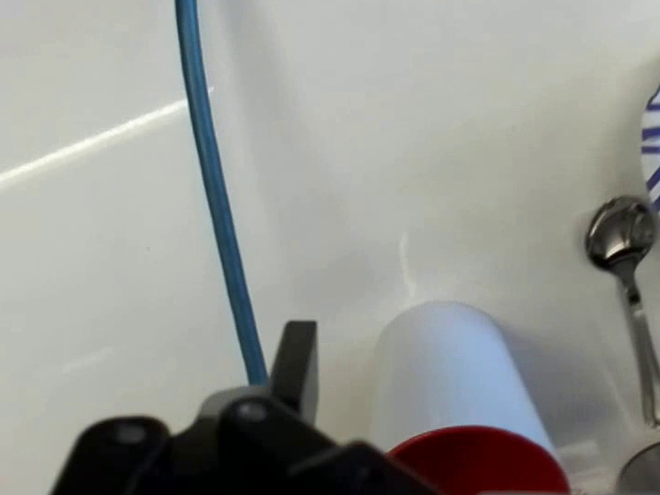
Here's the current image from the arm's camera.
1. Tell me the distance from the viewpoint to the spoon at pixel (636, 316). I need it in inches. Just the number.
14.1
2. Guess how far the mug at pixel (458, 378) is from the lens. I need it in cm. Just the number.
29.1
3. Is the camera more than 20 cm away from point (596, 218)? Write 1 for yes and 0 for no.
1
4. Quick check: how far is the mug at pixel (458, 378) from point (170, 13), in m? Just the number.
0.204
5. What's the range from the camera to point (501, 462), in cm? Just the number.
32.6
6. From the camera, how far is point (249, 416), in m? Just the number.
0.113
